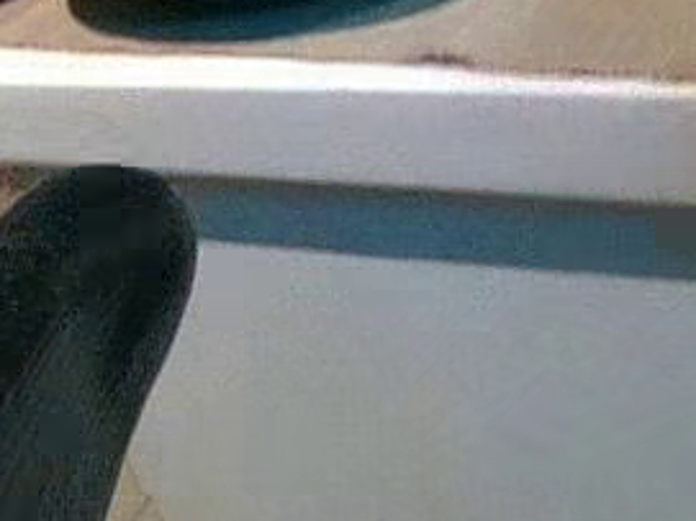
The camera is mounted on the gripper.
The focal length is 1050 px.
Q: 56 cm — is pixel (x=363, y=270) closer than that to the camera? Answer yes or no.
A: yes
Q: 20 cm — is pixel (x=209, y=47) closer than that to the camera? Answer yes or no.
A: no
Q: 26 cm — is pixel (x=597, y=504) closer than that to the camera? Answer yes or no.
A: no
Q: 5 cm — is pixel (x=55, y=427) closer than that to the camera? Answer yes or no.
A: no
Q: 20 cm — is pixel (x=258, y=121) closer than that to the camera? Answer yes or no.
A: no
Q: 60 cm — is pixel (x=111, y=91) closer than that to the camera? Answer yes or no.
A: yes
